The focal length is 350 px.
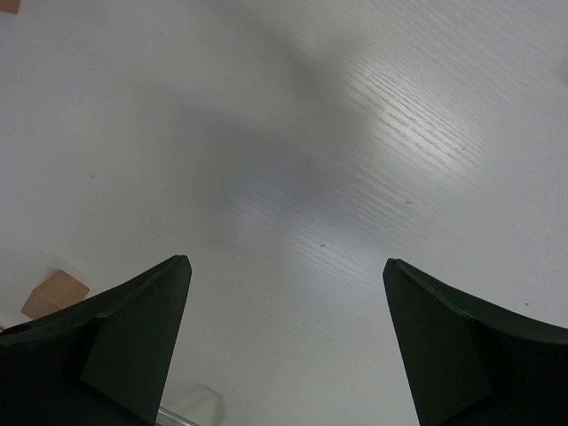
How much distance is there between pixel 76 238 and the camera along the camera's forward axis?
10.86 inches

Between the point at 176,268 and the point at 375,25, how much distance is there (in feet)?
0.57

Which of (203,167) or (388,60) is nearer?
(388,60)

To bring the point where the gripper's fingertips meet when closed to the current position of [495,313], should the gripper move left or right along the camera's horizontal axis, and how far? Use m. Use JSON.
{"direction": "right", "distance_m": 0.054}

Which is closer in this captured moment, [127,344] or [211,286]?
[127,344]

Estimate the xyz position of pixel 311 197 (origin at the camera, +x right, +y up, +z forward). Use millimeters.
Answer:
(15, 14, 243)

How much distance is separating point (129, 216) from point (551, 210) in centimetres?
29.8

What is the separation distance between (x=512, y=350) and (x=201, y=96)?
0.21 meters

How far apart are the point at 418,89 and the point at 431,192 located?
0.07 meters

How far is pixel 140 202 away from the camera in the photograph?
0.848ft

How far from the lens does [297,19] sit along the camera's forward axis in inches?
7.98

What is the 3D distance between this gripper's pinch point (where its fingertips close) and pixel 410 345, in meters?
0.06

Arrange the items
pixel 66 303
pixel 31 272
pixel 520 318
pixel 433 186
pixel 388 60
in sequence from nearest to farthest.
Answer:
1. pixel 520 318
2. pixel 388 60
3. pixel 433 186
4. pixel 66 303
5. pixel 31 272

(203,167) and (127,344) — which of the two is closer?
(127,344)

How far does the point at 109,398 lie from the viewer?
84mm

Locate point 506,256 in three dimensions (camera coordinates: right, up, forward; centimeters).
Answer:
(15.3, -2.8, 24.5)

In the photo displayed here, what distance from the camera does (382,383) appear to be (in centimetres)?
30.0

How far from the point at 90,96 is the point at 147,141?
0.155ft

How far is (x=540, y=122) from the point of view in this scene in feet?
0.69

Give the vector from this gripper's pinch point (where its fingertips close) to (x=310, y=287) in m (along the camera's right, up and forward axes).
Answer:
(0.018, -0.032, 0.122)

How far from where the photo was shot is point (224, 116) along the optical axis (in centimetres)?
22.8

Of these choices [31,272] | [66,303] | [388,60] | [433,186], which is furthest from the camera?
[31,272]

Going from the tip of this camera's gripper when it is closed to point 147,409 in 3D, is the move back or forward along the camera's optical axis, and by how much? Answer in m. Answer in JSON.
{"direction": "back", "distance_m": 0.042}

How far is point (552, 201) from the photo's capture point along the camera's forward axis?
227mm

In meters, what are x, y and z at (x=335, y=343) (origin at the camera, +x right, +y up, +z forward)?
(0.037, -0.105, 0.289)

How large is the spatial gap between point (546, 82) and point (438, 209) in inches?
3.75

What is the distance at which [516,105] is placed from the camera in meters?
0.21
